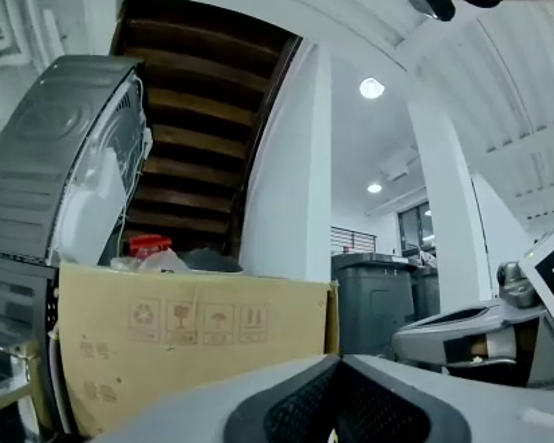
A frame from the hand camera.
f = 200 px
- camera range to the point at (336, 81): 139.0 inches
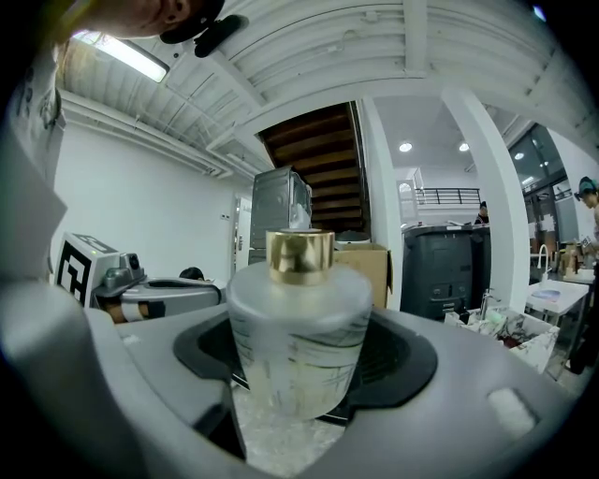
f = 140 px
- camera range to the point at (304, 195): 61.4 inches
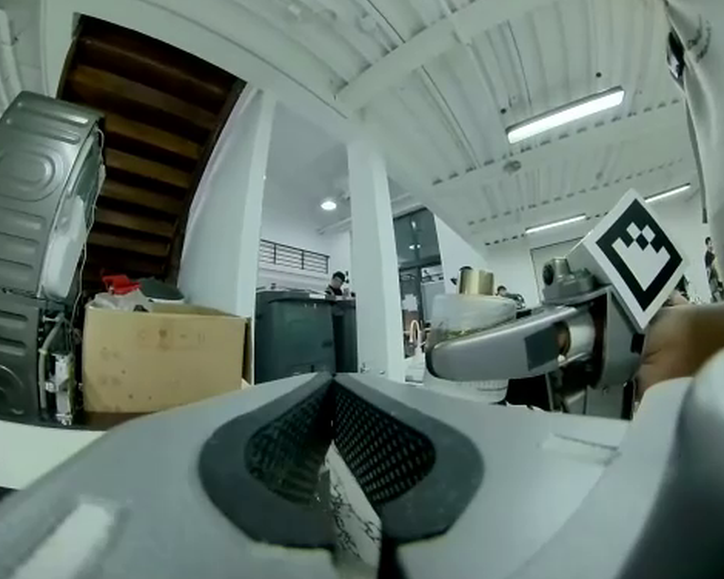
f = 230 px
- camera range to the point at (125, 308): 22.9 inches
